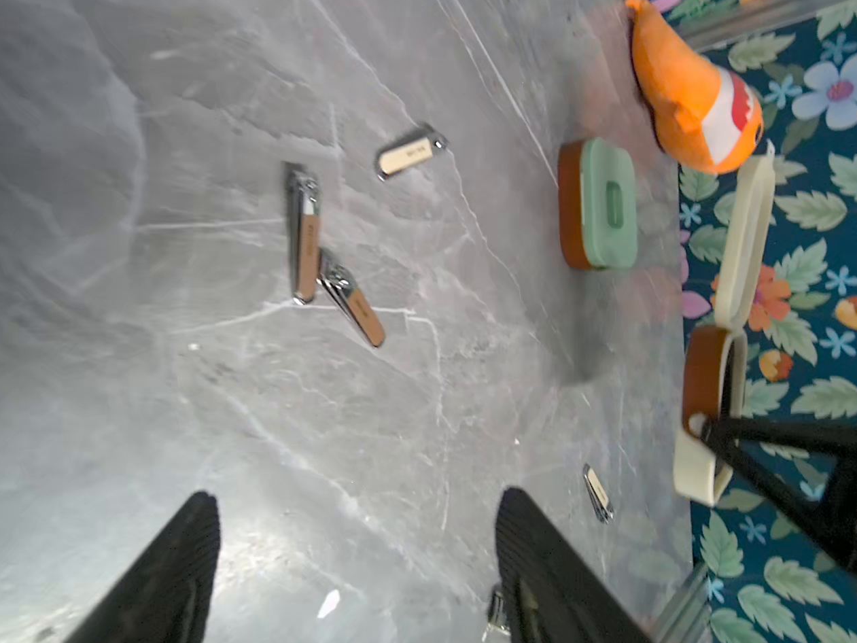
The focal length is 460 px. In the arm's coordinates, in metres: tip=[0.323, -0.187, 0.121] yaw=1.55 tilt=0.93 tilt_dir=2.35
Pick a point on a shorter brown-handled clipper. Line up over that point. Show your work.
Shorter brown-handled clipper: at (341, 286)
Spot straight below the gripper: (175, 428)
Gap right in the image ≈ 0.076 m
Gap up in the image ≈ 0.054 m
Image right, in the arm's axes = (cos(yaw), sin(yaw)) = (cos(1.55), sin(1.55)) = (0.021, 1.000)
Image up, in the arm's axes = (-sin(yaw), cos(yaw)) = (-1.000, 0.021)
Move = gap right · image right + gap up · image up = 0.076 · (0.021, 1.000) + 0.054 · (-1.000, 0.021) = (-0.052, 0.077) m
Goal = tip + move = (0.323, -0.187) + (-0.052, 0.077) = (0.271, -0.110) m
Distance to move = √((-0.052)² + 0.077²) = 0.093 m
Lined up before moving (within 0.02 m)? 0.093 ≥ 0.02, so no
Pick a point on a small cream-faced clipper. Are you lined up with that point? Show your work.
Small cream-faced clipper: at (422, 141)
Spot straight below the gripper: (175, 428)
Gap right in the image ≈ 0.133 m
Gap up in the image ≈ 0.138 m
Image right, in the arm's axes = (cos(yaw), sin(yaw)) = (cos(1.55), sin(1.55)) = (0.021, 1.000)
Image up, in the arm's axes = (-sin(yaw), cos(yaw)) = (-1.000, 0.021)
Move = gap right · image right + gap up · image up = 0.133 · (0.021, 1.000) + 0.138 · (-1.000, 0.021) = (-0.135, 0.136) m
Goal = tip + move = (0.323, -0.187) + (-0.135, 0.136) = (0.188, -0.051) m
Distance to move = √((-0.135)² + 0.136²) = 0.192 m
Lined up (within 0.02 m)? 0.192 ≥ 0.02, so no
